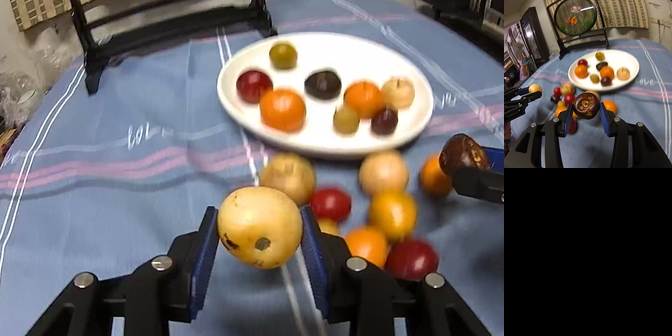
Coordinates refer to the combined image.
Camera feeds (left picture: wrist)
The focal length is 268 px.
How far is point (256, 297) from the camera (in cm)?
16.1
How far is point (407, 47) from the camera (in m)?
0.399
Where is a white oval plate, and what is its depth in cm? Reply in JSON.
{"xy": [411, 134], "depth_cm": 21.5}
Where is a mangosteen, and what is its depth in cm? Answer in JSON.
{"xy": [463, 154], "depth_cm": 13.2}
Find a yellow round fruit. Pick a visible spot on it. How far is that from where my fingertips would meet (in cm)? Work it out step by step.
Where the fingertips would meet: pixel (258, 213), depth ≈ 13.1 cm
Yellow round fruit: pixel (259, 226), depth ≈ 10.1 cm
Ahead = object depth - fingertip depth = 10.1 - 13.1 = -3.0 cm
Right of the fingertips ≈ 0.1 cm
Down from the fingertips ≈ -0.2 cm
Total distance = √(ahead² + right² + down²) = √((-3.0)² + 0.1² + (-0.2)²) = 3.0 cm
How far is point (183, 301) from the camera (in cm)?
6.4
